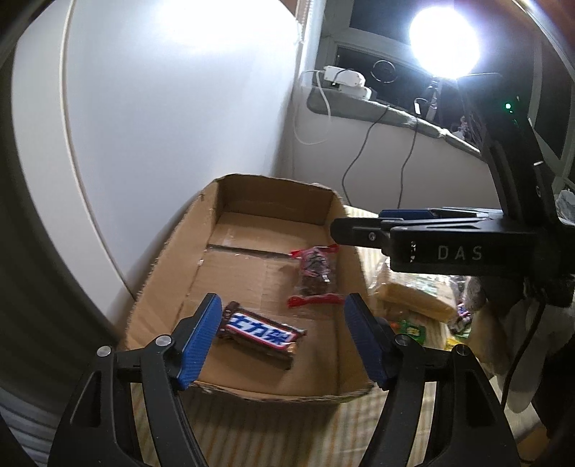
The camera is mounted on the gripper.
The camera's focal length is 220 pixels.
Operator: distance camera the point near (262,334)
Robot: 16.3 cm
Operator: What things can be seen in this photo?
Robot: There is an open brown box holding a red packet and a dark packet with a pale label, an assortment of colourful items on the table to the right, a white panel, some cables, a bright light, and a black gripper with its dark fingers.
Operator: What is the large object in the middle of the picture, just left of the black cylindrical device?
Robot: It is an open brown cardboard box.
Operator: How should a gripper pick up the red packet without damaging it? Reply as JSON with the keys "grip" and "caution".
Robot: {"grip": "Close gently on opposite sides of the packet and lift it straight up.", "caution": "Avoid squeezing hard, as the packet could crumple or tear."}
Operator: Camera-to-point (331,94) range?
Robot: 50.2 cm
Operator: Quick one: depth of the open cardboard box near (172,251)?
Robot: 18.5 cm
